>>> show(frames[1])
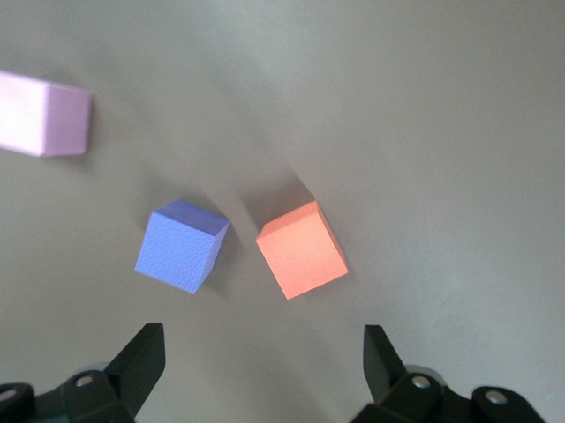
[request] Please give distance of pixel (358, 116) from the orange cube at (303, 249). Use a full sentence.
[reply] In the real scene, pixel (358, 116) and the orange cube at (303, 249) are separated by 13.9 centimetres, point to point.
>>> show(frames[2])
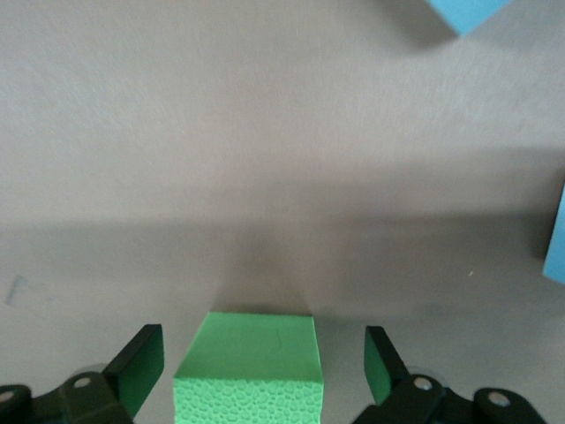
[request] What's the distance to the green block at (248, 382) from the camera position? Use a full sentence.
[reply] Along the camera's viewing axis, the green block at (248, 382) is 13.1 centimetres out.
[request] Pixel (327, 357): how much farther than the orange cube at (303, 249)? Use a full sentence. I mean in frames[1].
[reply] The range offset of pixel (327, 357) beyond the orange cube at (303, 249) is 9.0 centimetres.
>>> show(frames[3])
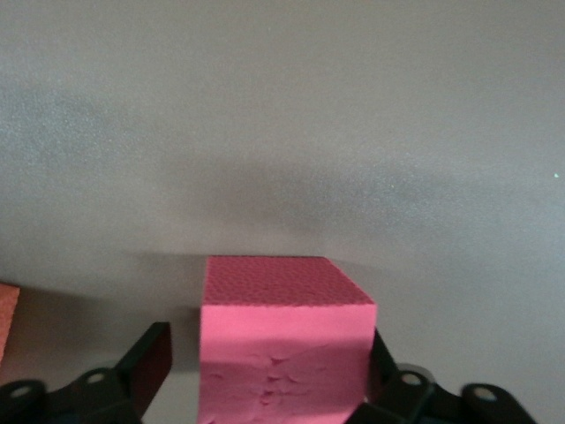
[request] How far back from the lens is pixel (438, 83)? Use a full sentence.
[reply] In this image, the depth of pixel (438, 83) is roughly 17.4 centimetres.
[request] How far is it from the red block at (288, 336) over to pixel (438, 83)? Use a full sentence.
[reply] The red block at (288, 336) and pixel (438, 83) sit about 14.6 centimetres from each other.
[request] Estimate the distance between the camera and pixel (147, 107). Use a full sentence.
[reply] Pixel (147, 107) has a depth from the camera of 15.1 centimetres.
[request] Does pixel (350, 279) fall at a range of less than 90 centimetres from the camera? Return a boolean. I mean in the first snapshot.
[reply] True
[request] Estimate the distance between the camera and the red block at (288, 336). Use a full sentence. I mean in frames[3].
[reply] The depth of the red block at (288, 336) is 11.4 centimetres.
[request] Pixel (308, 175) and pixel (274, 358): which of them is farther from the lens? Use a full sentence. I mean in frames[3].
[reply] Depth comparison of pixel (308, 175) and pixel (274, 358): the farther is pixel (308, 175).
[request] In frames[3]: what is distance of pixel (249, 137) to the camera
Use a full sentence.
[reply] From the lens, pixel (249, 137) is about 16.1 centimetres away.
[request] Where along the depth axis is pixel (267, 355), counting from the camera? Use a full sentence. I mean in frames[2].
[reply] Pixel (267, 355) appears at a camera distance of 14.8 centimetres.
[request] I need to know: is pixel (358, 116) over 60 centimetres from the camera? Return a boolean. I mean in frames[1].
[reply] False
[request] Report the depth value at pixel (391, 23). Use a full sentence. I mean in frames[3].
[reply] Along the camera's viewing axis, pixel (391, 23) is 16.5 centimetres out.
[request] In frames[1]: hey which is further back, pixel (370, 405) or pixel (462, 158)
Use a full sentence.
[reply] Comparing how far pixel (370, 405) and pixel (462, 158) are from the camera, the farther is pixel (462, 158).
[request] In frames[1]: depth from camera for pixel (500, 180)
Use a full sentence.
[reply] From where the picture was taken, pixel (500, 180) is about 32.8 centimetres away.
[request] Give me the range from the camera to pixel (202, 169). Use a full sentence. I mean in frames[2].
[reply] The distance from the camera to pixel (202, 169) comes out to 18.1 centimetres.
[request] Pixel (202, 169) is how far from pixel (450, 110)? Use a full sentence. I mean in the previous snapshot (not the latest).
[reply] Measured in 3D, the distance from pixel (450, 110) to pixel (202, 169) is 13.2 centimetres.
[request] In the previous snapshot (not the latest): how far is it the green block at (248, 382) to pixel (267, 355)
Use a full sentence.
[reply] The estimated distance from pixel (267, 355) to the green block at (248, 382) is 1.9 centimetres.
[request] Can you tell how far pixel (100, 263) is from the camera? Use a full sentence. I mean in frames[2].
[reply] The range from the camera to pixel (100, 263) is 19.0 centimetres.
